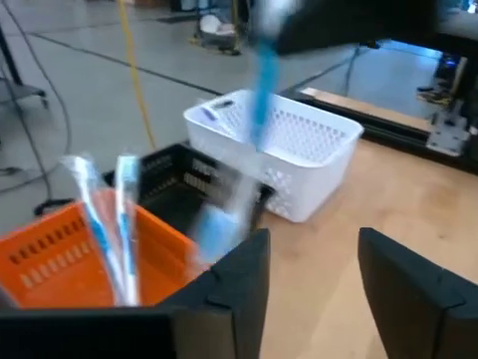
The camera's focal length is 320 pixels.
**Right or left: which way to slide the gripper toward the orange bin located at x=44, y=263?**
Left, as far as I can tell.

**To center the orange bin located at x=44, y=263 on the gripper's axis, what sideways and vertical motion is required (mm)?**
Go 217 millimeters to the left and 104 millimeters down.

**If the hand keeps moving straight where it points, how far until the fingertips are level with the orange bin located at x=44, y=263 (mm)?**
Approx. 138 millimeters.

